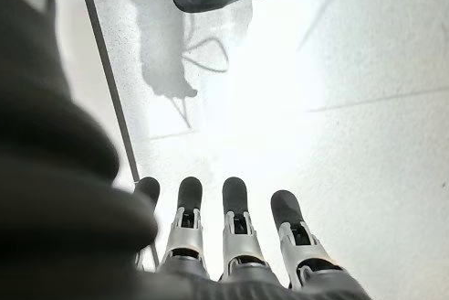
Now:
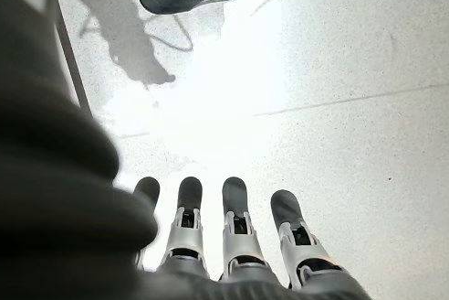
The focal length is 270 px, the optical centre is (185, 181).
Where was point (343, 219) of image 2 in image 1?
[389, 229]
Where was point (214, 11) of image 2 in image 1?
[247, 7]
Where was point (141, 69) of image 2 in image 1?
[173, 70]
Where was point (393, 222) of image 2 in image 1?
[448, 235]
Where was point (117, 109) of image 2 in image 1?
[147, 109]
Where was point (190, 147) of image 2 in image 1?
[220, 148]
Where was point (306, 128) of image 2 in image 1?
[346, 128]
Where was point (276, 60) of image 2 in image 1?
[313, 56]
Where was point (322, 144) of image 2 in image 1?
[365, 146]
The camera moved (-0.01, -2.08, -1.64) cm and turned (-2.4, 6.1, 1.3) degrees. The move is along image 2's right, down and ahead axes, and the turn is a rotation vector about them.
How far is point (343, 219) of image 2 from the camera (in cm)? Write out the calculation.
Match in image 1: (389, 229)
Lens distortion: small
Corrected for the turn = (389, 229) rotated by (2.4, -6.1, -1.3) degrees = (347, 211)
Parallax in y = 211 - 219 = -8 px, too small to triangulate
Estimated depth ~ 61.9 cm
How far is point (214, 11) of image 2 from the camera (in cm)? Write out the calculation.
Match in image 1: (247, 7)
Lens distortion: small
Corrected for the turn = (247, 7) rotated by (2.4, -6.1, -1.3) degrees = (215, -7)
Parallax in y = -7 - 11 = -18 px
Pixels from centre = -7 - 181 = -188 px
Depth = (focal length * move down - pixels from centre * move ahead) / parallax = (270 * (-2.08) - (-188) * (-1.64)) / (-18) = (-561.6 - 308.32) / (-18) = -869.92 / (-18) = 48.3 cm
